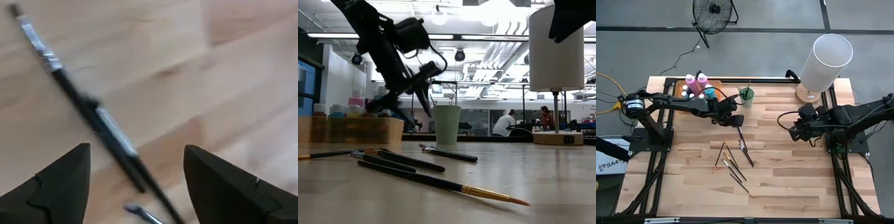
* **TCP approach distance the top brush at <83, 104>:** 1.8 inches
* **gripper centering move for the top brush at <83, 104>:** 1.1 inches to the left and 0.3 inches up
